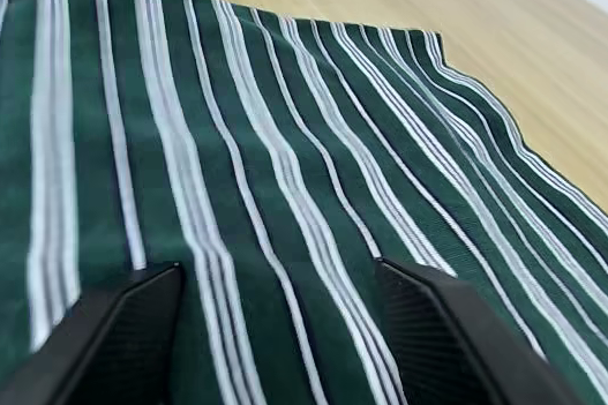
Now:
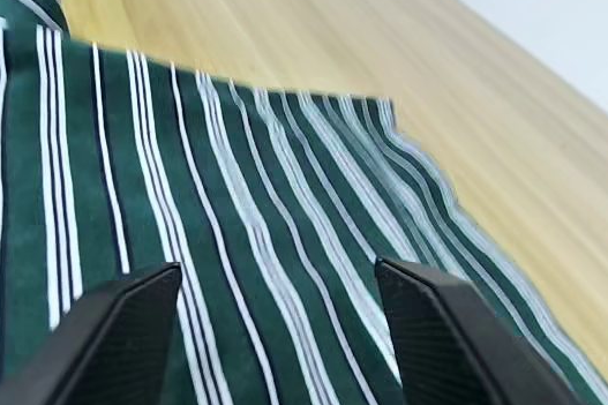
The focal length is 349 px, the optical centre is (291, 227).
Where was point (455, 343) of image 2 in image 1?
on the gripper
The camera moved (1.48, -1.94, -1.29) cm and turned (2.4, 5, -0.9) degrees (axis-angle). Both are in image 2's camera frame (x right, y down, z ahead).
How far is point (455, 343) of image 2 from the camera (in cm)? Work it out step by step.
Same point in image 1: it moves with the camera, so can't triangulate
Depth by eye ≈ 6.0 cm
